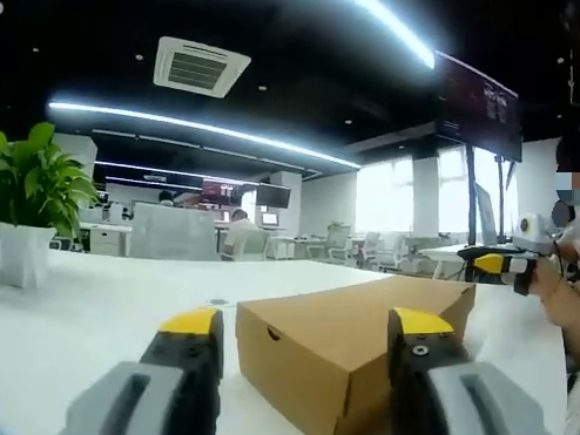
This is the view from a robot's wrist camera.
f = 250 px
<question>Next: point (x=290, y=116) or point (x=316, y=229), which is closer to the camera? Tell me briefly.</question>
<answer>Point (x=290, y=116) is in front.</answer>
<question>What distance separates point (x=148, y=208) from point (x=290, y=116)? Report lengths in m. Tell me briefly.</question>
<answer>It's about 2.98 m.</answer>
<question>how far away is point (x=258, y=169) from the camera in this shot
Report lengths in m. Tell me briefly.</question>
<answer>That's 5.70 m.</answer>
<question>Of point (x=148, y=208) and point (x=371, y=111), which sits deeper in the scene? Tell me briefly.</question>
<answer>It's point (x=371, y=111).</answer>
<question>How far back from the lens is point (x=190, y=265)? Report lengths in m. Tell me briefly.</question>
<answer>That's 0.89 m.</answer>
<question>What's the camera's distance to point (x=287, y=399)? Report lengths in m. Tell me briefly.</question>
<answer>I'd say 0.17 m.</answer>
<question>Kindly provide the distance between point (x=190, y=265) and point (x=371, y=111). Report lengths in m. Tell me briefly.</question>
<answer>Around 3.42 m, point to point.</answer>
